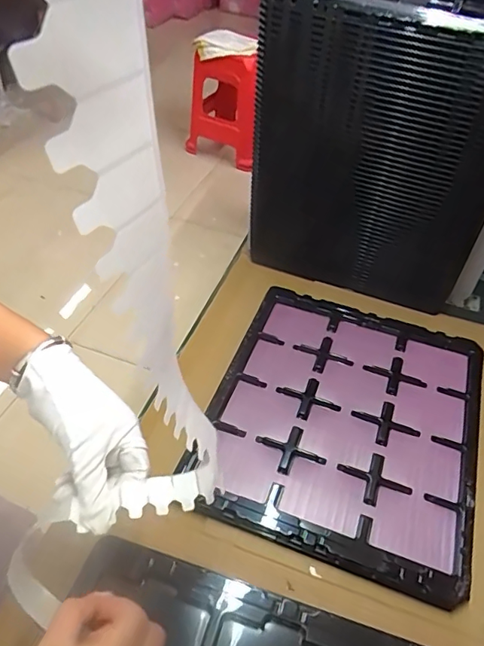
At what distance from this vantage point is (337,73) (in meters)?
0.617

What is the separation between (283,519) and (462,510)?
8.08 inches

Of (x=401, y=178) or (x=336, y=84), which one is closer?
(x=336, y=84)

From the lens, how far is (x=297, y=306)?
2.511 feet

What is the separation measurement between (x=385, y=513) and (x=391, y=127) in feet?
1.583

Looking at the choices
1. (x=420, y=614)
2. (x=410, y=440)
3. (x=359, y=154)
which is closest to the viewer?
(x=420, y=614)

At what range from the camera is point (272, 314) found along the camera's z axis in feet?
2.472

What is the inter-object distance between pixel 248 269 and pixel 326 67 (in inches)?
13.65

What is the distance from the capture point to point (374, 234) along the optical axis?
0.790 metres

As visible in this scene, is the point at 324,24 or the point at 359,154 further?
the point at 359,154

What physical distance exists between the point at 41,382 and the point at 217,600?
0.226 metres

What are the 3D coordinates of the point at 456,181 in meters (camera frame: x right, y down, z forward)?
(0.296, -0.194, 0.665)

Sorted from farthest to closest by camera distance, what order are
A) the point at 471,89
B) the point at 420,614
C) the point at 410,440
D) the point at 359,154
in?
1. the point at 359,154
2. the point at 410,440
3. the point at 471,89
4. the point at 420,614

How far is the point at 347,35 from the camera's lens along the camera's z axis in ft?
1.881

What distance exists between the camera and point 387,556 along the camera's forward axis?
51.3 centimetres

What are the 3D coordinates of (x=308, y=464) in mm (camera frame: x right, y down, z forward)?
(80, 170, 587)

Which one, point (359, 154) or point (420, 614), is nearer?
point (420, 614)

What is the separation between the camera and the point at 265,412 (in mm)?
637

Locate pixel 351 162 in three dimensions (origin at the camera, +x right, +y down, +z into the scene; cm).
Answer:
(16.2, -23.5, 71.3)

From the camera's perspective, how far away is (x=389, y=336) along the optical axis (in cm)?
72.4

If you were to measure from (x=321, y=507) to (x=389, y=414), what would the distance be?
0.162 meters

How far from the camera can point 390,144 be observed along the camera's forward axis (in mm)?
664

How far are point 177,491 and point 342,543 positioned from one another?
0.235 metres
